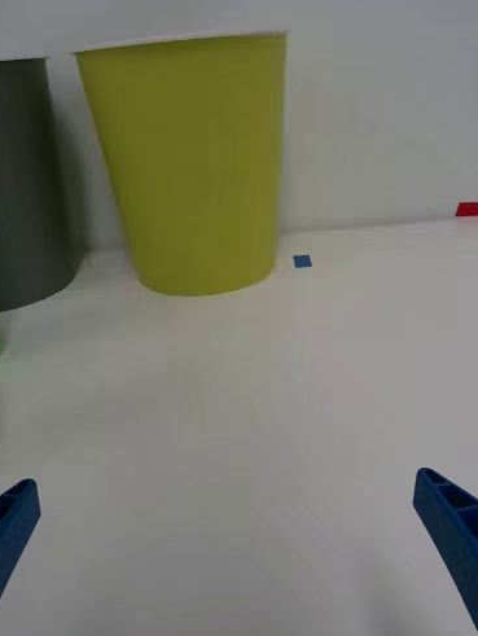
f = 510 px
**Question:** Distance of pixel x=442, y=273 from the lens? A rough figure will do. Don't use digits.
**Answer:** five hundred thirty-six millimetres

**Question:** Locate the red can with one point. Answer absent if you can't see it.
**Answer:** absent

